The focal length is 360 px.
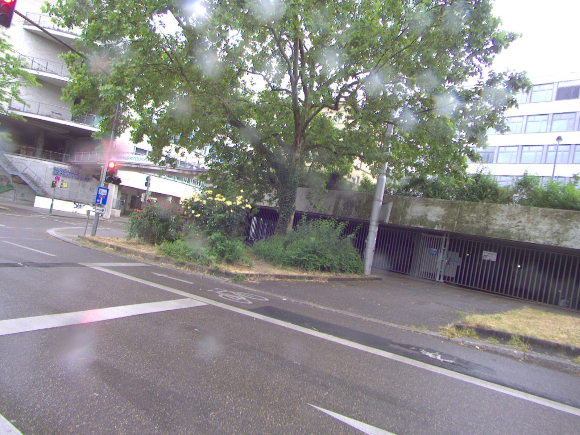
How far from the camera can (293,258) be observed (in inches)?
496

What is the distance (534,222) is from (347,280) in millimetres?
9128

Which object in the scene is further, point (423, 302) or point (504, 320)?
point (423, 302)

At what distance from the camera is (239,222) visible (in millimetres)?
11352

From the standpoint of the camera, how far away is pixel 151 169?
28757 mm

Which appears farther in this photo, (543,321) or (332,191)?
(332,191)

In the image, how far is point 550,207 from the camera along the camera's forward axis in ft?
51.9

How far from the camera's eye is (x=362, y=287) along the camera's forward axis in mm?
12251

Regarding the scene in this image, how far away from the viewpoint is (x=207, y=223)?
456 inches

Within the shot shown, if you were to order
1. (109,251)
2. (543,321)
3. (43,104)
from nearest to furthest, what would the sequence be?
(543,321) → (109,251) → (43,104)

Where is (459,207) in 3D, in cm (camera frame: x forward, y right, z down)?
(1773, 832, -48)

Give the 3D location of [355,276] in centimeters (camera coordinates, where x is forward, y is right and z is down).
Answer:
(1372, 251, 219)

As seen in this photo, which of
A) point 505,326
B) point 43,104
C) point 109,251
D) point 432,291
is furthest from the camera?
point 43,104

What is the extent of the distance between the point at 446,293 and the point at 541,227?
555 centimetres

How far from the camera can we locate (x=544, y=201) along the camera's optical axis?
1623 centimetres

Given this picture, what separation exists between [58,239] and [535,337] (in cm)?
1469

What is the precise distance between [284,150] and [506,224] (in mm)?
11876

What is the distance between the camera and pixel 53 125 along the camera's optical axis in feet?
125

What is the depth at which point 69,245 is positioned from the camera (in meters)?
12.2

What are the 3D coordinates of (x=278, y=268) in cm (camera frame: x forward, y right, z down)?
(1246, -39, 173)

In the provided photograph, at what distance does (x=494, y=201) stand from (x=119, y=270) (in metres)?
16.8

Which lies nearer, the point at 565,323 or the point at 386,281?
the point at 565,323

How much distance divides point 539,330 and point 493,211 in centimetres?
1085
